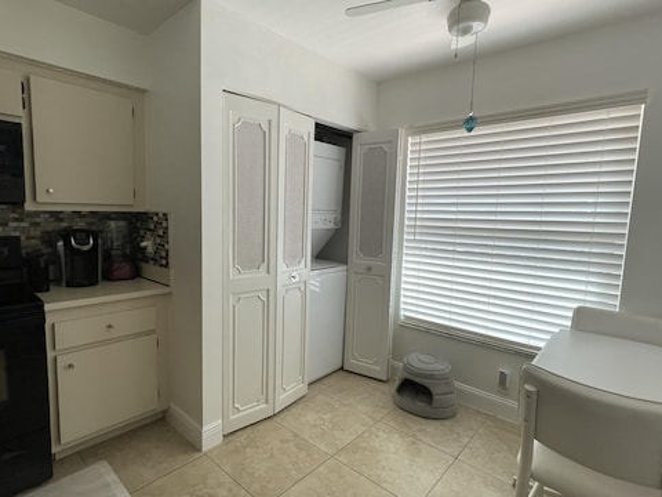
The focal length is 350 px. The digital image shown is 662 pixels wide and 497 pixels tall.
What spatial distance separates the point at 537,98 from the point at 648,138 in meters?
0.59

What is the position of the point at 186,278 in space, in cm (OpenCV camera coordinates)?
(-82, 17, 191)

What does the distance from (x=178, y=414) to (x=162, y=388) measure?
0.19 meters

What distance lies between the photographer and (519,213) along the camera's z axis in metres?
2.38

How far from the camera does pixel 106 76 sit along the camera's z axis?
188 cm

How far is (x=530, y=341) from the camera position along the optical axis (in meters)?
2.40

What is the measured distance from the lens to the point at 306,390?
2617 millimetres

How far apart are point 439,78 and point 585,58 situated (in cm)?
82

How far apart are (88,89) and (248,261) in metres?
1.35

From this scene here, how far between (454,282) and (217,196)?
1806 millimetres

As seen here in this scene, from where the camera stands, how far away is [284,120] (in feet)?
7.11

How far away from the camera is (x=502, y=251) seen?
2467 millimetres

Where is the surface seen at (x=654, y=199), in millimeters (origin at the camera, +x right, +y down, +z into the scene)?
(1636, -250, 1975)

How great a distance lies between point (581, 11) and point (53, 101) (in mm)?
2797

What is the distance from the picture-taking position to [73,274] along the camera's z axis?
1.89 metres

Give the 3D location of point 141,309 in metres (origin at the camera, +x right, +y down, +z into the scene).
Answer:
(-1.12, 0.36, 1.95)

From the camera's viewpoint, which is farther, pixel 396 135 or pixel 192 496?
pixel 396 135

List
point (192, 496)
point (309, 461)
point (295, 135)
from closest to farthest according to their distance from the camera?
point (192, 496) < point (309, 461) < point (295, 135)

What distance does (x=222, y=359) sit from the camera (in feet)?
6.47

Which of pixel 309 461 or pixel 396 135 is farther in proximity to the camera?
pixel 396 135

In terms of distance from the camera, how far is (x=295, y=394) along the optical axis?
2.47 metres

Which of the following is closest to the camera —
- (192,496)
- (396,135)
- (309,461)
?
(192,496)

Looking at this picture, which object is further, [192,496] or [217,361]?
[217,361]
